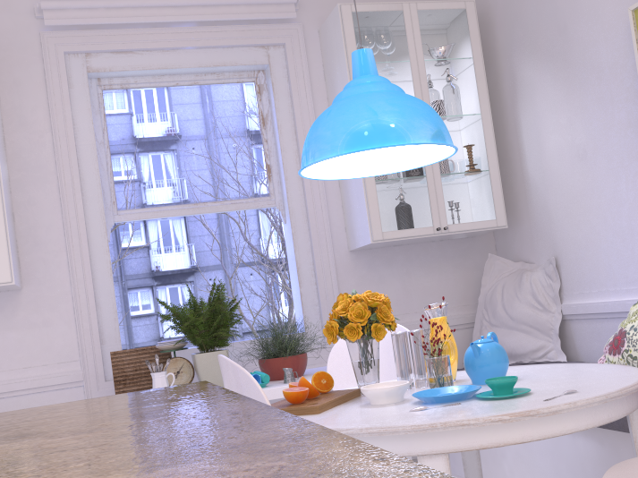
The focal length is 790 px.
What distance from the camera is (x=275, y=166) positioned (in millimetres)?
4689

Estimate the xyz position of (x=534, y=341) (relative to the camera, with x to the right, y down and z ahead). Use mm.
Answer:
(1158, 551, 4245)

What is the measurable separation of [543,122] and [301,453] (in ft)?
13.2

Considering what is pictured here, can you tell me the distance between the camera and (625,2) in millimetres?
3568

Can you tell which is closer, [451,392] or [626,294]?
[451,392]

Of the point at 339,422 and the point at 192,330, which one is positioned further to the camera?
the point at 192,330

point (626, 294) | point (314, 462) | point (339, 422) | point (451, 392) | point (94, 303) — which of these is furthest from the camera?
point (94, 303)

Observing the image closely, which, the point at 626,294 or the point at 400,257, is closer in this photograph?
the point at 626,294

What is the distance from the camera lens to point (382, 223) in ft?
14.0

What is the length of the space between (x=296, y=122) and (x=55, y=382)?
6.42 ft

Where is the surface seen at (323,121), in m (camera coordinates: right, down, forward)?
(0.02, -0.40, 2.70)

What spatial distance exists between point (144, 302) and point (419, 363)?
534 cm

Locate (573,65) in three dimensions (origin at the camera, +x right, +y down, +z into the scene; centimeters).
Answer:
(125, -85, 397)

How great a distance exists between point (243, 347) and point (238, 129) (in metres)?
1.27

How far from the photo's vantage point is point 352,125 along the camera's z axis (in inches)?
103

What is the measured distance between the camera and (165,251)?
25.0 feet

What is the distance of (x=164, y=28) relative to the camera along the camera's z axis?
4455 millimetres

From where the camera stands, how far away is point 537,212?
14.4 feet

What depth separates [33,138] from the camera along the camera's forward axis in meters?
4.21

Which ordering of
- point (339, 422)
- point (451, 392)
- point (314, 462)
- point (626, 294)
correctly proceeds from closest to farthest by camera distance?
point (314, 462) < point (339, 422) < point (451, 392) < point (626, 294)

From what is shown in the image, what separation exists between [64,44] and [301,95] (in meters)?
1.32

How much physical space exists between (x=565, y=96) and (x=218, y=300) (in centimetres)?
202

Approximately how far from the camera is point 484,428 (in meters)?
1.85
